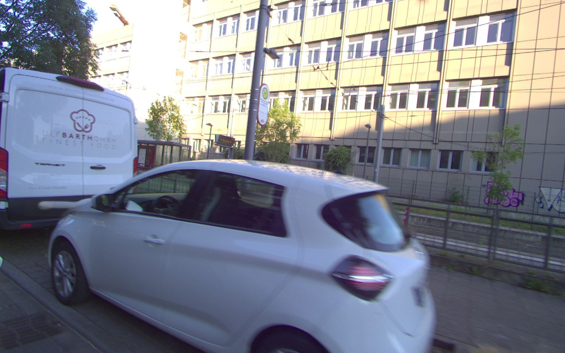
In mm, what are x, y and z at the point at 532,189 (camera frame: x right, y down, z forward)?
(16981, 829, 20316)

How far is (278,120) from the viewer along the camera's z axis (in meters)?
22.2

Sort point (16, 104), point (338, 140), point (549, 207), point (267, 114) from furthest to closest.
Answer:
point (338, 140)
point (549, 207)
point (267, 114)
point (16, 104)

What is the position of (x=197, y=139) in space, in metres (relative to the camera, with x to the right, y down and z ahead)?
(-10.85, -4.50, 38.73)

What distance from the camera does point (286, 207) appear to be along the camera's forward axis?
1.98 meters

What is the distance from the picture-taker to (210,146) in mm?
37654

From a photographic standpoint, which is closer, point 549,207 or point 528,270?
point 528,270

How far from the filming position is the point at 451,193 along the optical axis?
22.8 metres

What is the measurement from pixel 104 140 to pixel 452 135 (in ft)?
79.5

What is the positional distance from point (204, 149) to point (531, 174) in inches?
1265

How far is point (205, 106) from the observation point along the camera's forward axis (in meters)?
37.9

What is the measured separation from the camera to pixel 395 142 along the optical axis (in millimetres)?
25337

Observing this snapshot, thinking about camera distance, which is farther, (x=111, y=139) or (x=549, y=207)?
(x=549, y=207)

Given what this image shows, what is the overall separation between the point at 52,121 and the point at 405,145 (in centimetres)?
2463

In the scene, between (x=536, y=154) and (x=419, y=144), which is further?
(x=419, y=144)

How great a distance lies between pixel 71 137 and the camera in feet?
14.8

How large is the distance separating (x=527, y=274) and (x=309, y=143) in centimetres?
2531

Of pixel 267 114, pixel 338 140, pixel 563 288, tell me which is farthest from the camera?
pixel 338 140

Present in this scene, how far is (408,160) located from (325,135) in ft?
25.7

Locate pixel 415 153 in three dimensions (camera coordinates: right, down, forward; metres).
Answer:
(11.05, -1.84, 24.90)

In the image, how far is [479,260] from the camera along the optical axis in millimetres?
5403

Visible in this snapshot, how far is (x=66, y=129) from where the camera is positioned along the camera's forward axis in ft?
14.7

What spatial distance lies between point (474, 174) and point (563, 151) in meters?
5.09
